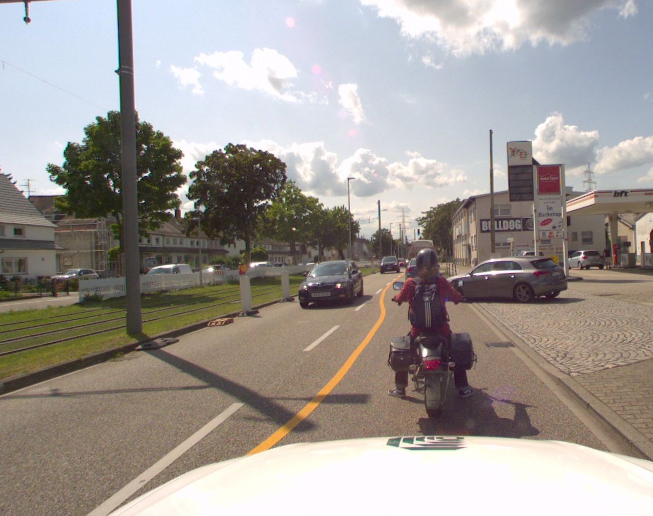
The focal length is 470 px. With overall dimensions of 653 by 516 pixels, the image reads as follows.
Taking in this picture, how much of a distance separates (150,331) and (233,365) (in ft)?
16.4

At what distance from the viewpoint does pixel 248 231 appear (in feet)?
147

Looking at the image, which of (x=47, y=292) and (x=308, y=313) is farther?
(x=47, y=292)

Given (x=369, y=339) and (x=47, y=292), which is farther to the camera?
(x=47, y=292)

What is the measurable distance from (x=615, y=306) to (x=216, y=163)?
37540 mm

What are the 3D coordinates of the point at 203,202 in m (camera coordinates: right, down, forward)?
(-10.45, -4.89, 45.51)

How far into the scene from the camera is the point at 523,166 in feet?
78.4

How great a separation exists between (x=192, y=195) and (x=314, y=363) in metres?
38.0

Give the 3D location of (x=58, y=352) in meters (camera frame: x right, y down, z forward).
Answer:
(-4.65, 1.67, 9.68)

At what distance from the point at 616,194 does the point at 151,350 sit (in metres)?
26.1

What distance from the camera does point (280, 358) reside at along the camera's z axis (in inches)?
308

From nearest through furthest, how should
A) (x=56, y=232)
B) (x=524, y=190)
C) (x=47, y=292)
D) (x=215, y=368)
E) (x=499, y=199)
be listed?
(x=215, y=368) → (x=524, y=190) → (x=47, y=292) → (x=499, y=199) → (x=56, y=232)

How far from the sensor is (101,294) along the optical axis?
24.6 metres

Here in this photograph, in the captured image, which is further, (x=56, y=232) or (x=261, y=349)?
(x=56, y=232)

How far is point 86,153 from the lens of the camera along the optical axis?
28.6 m

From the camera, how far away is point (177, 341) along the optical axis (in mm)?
10791

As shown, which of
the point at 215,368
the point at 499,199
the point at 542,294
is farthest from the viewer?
the point at 499,199

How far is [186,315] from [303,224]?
146ft

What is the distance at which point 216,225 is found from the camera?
40.9 metres

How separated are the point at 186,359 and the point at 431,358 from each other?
5326mm

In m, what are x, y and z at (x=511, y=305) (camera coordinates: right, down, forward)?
(5.43, 1.38, 13.08)

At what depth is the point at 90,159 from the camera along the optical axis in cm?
2715

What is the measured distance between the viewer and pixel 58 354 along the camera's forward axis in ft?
30.9
